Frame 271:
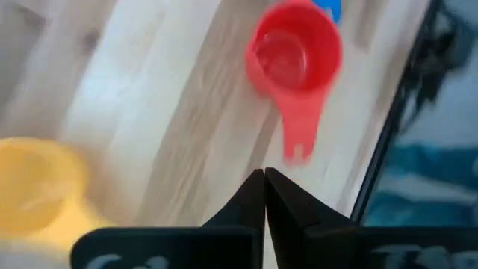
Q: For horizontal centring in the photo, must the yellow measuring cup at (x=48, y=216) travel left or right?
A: Right.
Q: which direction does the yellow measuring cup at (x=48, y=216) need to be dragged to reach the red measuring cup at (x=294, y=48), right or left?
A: Right.
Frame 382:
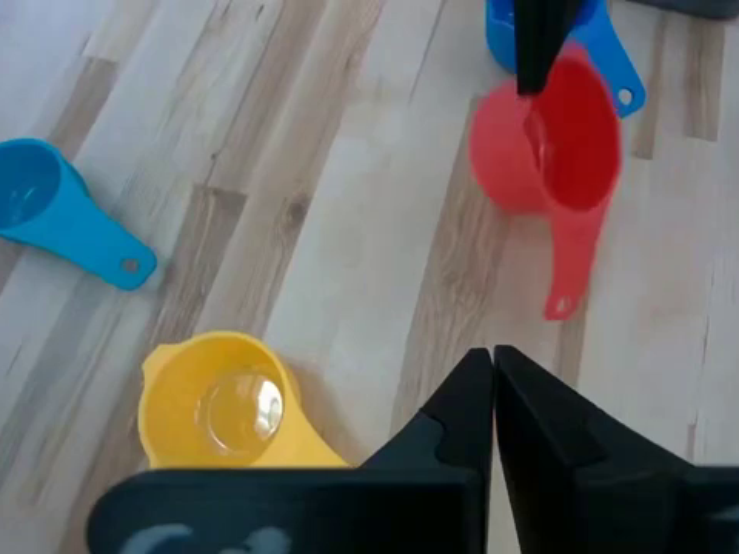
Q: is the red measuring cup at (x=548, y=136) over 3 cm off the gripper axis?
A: Yes.
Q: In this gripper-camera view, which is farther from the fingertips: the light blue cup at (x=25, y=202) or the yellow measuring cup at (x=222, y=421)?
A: The light blue cup.
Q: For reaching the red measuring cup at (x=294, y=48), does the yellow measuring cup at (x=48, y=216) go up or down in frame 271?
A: Up.
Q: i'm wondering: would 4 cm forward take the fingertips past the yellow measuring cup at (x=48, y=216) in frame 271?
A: No.
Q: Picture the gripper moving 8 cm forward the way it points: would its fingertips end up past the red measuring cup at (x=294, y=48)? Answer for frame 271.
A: No.
